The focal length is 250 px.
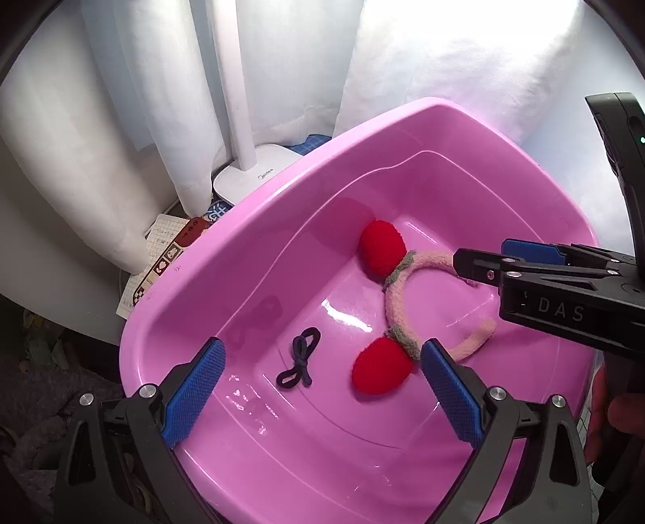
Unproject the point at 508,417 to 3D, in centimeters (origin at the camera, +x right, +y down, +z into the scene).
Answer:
(5.8, 4.7, 4.9)

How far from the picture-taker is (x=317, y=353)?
266mm

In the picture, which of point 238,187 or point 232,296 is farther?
point 238,187

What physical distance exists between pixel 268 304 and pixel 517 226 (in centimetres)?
28.5

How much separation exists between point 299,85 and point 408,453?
50.4 centimetres

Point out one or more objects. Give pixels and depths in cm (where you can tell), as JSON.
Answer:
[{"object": "pink basin", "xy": [250, 243], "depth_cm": 13.3}, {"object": "hair tie", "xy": [300, 361]}]

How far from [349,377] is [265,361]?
0.097 m

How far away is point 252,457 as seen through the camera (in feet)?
0.352

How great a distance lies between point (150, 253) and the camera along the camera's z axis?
31.4cm

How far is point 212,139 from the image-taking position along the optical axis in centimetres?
27.8

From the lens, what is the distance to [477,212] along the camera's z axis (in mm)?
261

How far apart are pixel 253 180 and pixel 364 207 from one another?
7.94 inches

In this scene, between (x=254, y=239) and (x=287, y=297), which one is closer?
(x=254, y=239)

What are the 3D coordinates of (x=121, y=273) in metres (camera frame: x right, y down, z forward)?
(-0.331, 0.016, 0.311)

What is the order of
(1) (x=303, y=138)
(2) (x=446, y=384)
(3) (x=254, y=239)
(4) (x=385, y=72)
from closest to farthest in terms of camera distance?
(2) (x=446, y=384) < (3) (x=254, y=239) < (4) (x=385, y=72) < (1) (x=303, y=138)

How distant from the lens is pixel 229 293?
14.3 centimetres

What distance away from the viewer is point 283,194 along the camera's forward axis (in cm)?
13.1

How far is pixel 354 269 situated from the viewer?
0.310 meters
